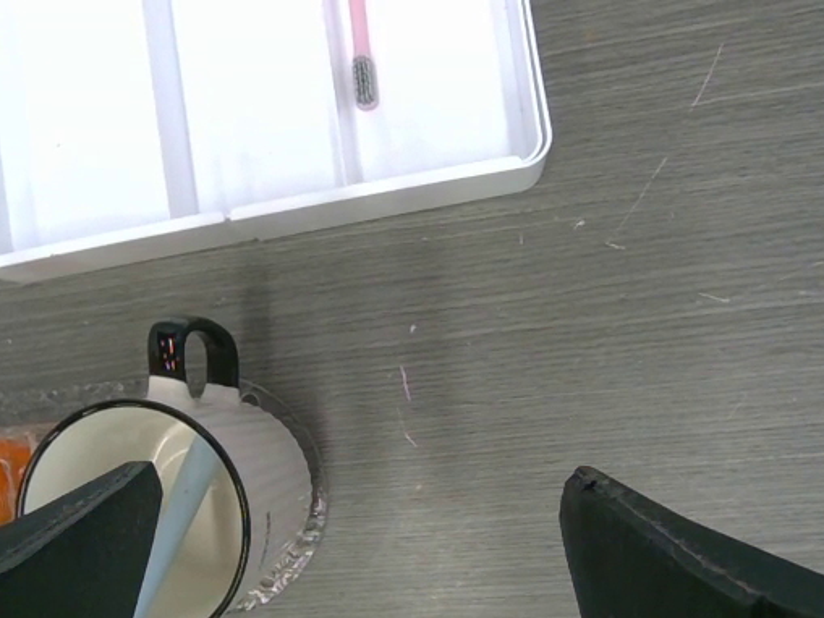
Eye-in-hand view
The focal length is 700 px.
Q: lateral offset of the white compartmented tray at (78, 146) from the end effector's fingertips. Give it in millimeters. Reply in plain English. Approximately 140 mm left.
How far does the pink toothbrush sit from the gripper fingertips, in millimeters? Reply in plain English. Around 249 mm, I'd say.
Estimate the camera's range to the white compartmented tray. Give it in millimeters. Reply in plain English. 346 mm, roughly.
